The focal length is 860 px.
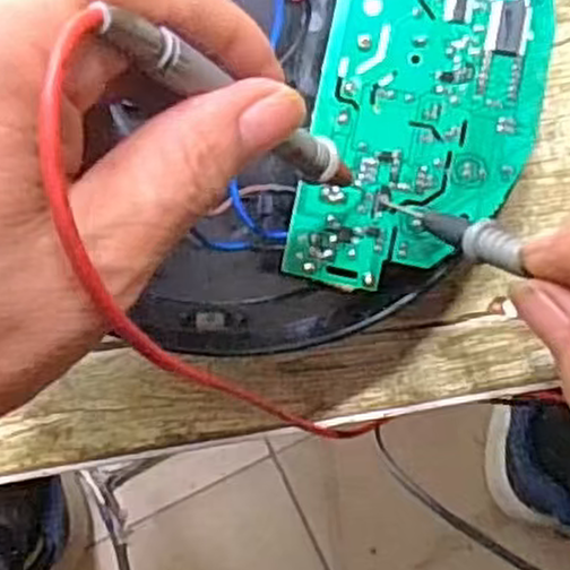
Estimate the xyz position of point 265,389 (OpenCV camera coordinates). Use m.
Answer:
(-0.008, 0.038, 0.322)

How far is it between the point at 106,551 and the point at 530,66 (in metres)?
0.62

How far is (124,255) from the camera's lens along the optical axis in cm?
16.3

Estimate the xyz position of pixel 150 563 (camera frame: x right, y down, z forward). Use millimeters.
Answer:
(-121, 247, 787)

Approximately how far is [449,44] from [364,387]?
0.420ft

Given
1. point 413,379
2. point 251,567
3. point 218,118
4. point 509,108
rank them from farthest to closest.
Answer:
point 251,567
point 413,379
point 509,108
point 218,118

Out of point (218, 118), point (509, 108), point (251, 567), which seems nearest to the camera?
point (218, 118)

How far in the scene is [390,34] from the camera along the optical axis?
0.29 m

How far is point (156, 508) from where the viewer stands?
786 millimetres

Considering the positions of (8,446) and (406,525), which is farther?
(406,525)

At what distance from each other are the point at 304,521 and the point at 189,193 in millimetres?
673

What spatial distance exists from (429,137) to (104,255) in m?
0.16

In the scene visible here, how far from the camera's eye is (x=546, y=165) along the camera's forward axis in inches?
13.13

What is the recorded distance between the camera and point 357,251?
0.29 meters

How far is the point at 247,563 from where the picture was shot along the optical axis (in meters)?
0.80

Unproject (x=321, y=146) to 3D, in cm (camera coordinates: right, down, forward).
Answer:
(1.0, -3.9, 24.2)

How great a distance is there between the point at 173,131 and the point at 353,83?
0.13 m

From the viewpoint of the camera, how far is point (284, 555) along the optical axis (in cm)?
80.4

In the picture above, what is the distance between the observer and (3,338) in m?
0.15

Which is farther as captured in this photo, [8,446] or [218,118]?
[8,446]

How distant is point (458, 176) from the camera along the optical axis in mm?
289

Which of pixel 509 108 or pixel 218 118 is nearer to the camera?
pixel 218 118

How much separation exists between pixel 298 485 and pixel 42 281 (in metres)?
0.68
